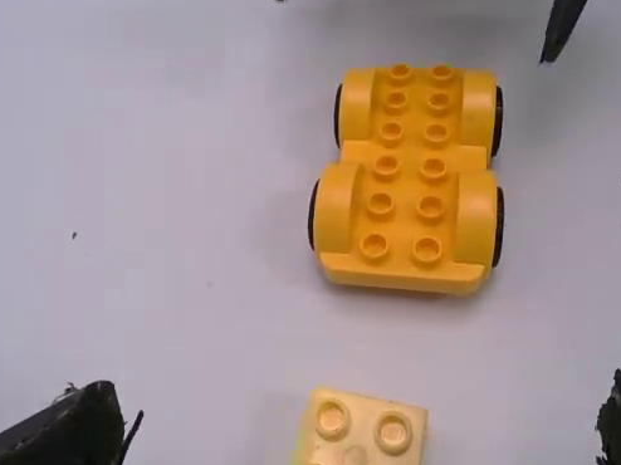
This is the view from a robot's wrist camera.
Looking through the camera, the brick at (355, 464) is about 121 millimetres away.
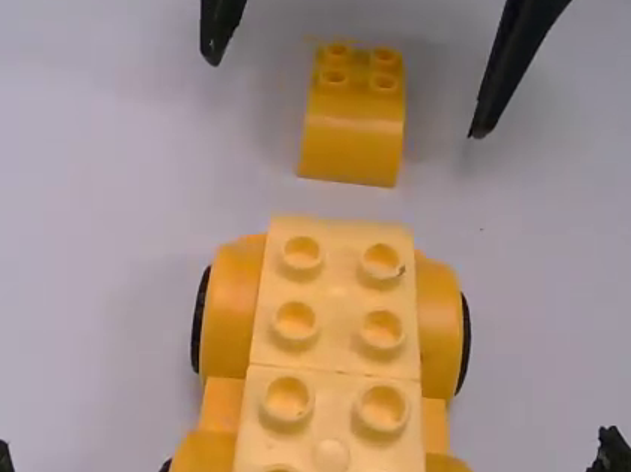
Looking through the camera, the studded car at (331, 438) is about 100 millimetres away.
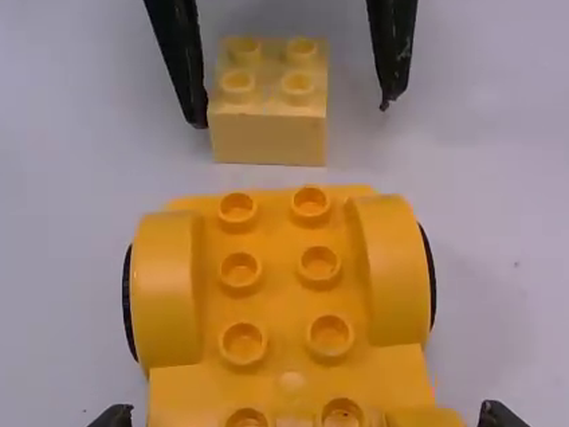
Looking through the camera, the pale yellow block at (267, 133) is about 148 millimetres away.
